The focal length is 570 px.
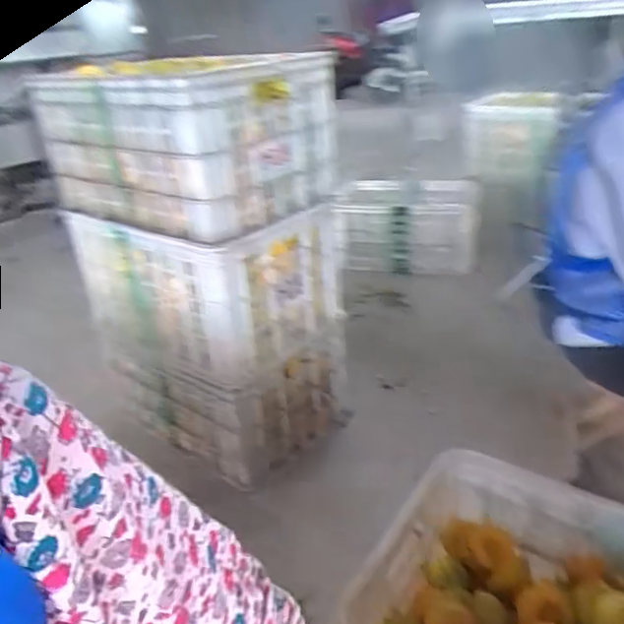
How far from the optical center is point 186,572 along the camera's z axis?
0.895 ft

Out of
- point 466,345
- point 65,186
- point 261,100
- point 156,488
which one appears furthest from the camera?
point 466,345

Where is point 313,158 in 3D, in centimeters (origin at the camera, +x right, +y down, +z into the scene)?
(0.3, -27.7, 104.1)

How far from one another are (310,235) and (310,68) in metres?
0.299

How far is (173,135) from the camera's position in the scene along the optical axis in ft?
2.897

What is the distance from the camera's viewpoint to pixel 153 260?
1072 millimetres

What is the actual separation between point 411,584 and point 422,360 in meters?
1.192

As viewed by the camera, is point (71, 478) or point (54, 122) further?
point (54, 122)

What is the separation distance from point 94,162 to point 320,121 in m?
0.424

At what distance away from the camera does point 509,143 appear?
2.030 meters

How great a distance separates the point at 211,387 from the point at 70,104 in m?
0.570

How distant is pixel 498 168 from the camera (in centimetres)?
211.4

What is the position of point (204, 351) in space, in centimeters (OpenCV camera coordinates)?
(-20.3, 7.5, 108.2)

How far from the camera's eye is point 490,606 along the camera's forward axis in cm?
69.7

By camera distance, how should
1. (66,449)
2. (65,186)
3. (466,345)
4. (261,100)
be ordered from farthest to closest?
(466,345)
(65,186)
(261,100)
(66,449)

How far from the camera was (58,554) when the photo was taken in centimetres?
20.6

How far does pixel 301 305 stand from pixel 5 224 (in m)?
1.655

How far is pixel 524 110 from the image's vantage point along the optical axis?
6.177ft

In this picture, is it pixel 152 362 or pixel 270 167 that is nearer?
pixel 270 167

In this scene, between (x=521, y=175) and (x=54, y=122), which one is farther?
(x=521, y=175)

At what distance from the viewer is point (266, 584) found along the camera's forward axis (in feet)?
1.082

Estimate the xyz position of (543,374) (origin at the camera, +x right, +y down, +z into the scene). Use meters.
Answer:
(0.717, 0.193, 1.777)

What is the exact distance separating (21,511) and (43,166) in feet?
7.312
